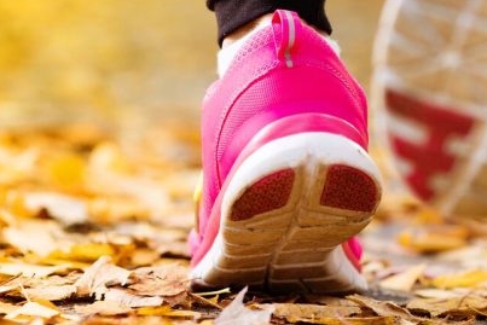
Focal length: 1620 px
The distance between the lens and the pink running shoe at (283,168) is 69.4 centimetres.
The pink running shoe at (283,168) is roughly 7.8 centimetres across.
